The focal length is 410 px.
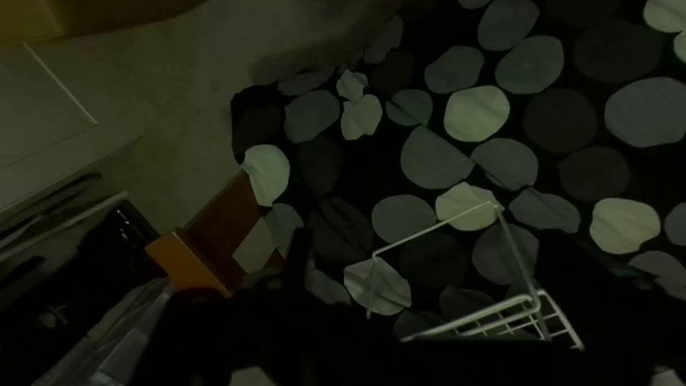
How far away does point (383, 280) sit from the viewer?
2.172ft

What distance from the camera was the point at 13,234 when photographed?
1421mm

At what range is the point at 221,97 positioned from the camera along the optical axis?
4.676ft

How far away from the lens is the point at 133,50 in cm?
141.3

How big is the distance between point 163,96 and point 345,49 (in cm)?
69.1

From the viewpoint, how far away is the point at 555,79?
506 mm

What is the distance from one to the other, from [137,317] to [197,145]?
776 mm

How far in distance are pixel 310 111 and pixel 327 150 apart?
105 millimetres

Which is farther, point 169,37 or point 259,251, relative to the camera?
point 169,37

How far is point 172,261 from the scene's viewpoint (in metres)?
0.554

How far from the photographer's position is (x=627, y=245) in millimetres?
537

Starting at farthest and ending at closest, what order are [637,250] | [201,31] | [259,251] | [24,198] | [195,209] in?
1. [195,209]
2. [201,31]
3. [24,198]
4. [259,251]
5. [637,250]

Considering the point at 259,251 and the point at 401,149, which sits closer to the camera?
the point at 401,149

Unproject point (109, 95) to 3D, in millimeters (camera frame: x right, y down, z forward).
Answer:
(-834, -348, 1491)

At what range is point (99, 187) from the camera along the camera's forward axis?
5.849ft

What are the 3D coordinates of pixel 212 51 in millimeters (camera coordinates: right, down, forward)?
(-423, -458, 1353)

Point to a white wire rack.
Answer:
(466, 320)

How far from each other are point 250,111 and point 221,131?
720 mm
